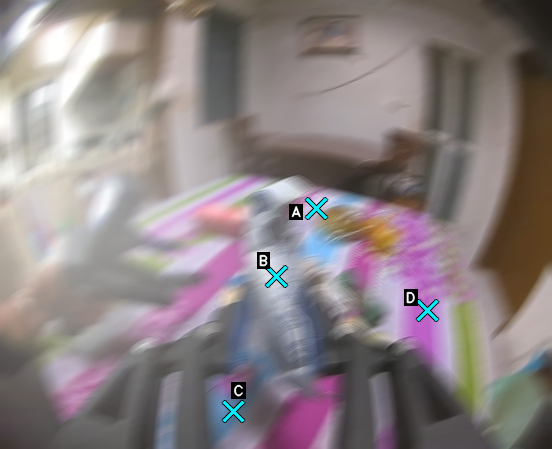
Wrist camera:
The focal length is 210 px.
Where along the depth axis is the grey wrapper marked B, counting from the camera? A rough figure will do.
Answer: Approximately 0.10 meters.
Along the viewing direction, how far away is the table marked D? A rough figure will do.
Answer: Depth: 0.24 meters.
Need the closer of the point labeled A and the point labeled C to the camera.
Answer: The point labeled C, I think.
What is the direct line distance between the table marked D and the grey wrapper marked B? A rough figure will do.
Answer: They're about 0.28 meters apart.
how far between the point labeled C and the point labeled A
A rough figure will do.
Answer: Close to 0.48 meters.
